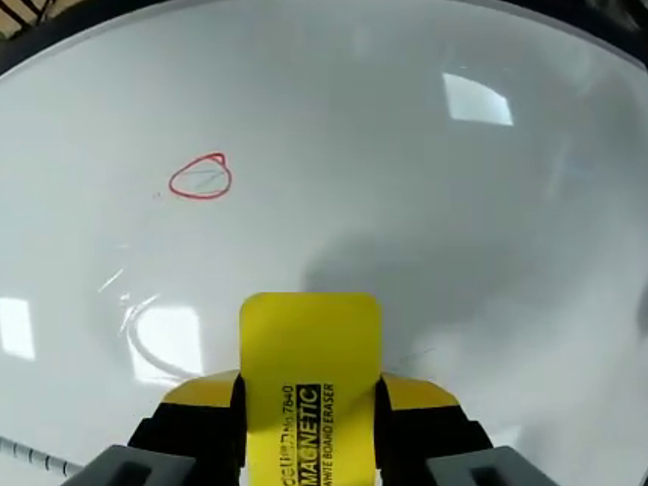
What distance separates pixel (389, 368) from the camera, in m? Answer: 0.163
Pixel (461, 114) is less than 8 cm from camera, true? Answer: no
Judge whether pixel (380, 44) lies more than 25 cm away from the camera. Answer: no
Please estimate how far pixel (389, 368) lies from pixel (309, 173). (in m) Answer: 0.115
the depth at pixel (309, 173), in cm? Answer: 16.8
